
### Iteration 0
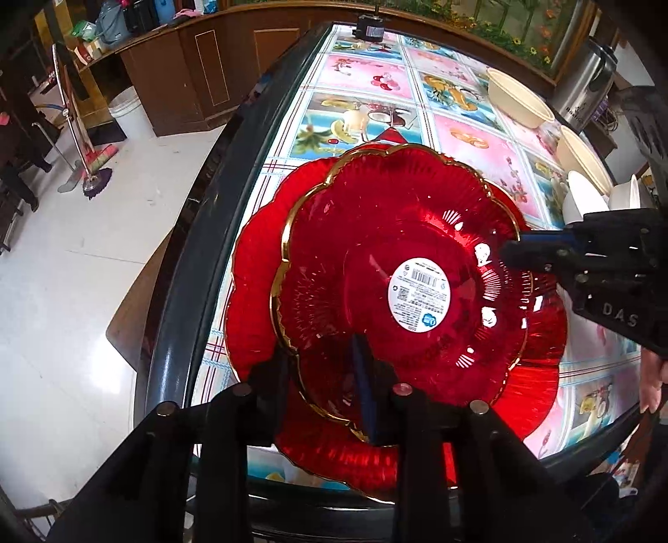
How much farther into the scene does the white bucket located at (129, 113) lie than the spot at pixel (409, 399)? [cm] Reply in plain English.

My estimate is 96.9 cm.

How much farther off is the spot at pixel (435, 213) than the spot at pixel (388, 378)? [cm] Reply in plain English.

It's 6.7 cm farther away.


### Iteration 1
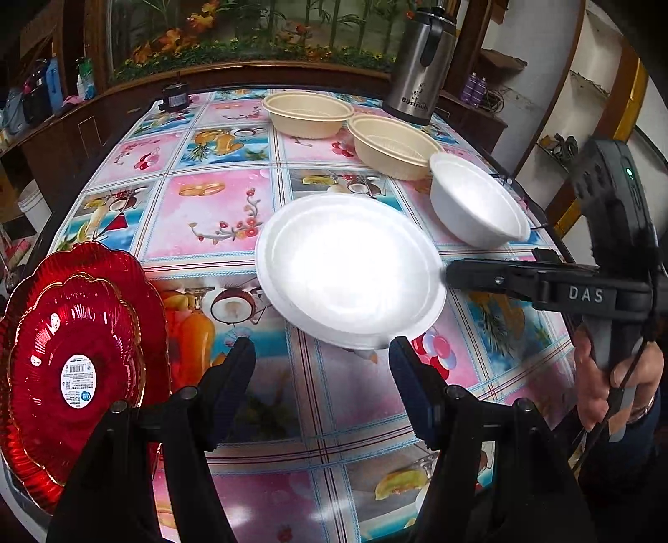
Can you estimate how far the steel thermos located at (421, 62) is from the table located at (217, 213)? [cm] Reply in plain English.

The distance is about 50.8 cm.

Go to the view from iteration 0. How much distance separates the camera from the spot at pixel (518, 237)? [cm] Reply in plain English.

The camera is 12.6 cm from the spot at pixel (518, 237).

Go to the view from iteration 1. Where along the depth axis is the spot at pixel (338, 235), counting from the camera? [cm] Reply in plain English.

About 20.3 cm from the camera.

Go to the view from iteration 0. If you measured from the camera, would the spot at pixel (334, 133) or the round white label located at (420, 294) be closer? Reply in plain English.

That would be the round white label located at (420, 294).

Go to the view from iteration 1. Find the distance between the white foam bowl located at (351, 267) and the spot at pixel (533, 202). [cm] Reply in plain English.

approx 47.0 cm

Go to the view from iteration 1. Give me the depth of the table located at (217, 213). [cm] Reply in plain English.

23.8 cm from the camera.

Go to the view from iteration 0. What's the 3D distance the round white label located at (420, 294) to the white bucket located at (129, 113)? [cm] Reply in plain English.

Around 186.1 cm.

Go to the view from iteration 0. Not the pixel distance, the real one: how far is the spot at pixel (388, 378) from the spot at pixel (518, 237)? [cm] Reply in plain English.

About 12.2 cm, straight-line.

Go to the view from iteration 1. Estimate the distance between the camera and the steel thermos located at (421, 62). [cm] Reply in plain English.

Its depth is about 36.9 cm.

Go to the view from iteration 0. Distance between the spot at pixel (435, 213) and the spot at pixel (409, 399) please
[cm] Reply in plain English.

Somewhere around 12.3 cm.

